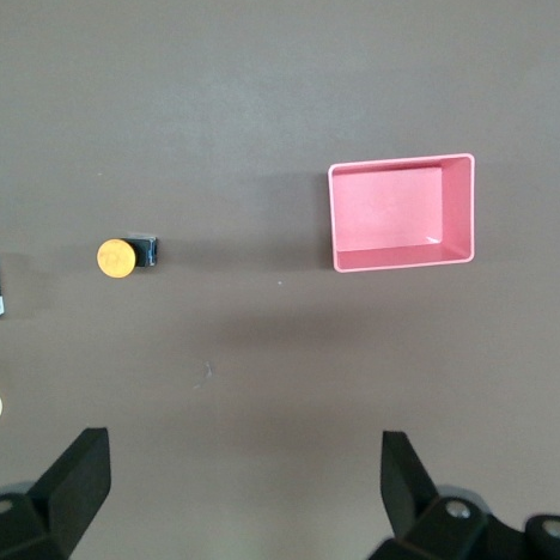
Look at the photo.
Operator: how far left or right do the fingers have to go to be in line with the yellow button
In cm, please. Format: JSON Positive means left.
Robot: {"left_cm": 14.9}
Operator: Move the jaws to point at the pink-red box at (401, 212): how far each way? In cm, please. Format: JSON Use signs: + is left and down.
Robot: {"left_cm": -15.3, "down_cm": -8.8}
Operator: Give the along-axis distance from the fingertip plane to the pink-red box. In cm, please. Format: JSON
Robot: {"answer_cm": 37.9}
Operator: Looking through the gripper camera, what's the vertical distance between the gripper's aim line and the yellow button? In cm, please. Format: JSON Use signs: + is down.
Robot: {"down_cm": -4.2}
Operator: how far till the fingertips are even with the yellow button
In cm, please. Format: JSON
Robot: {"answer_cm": 30.4}
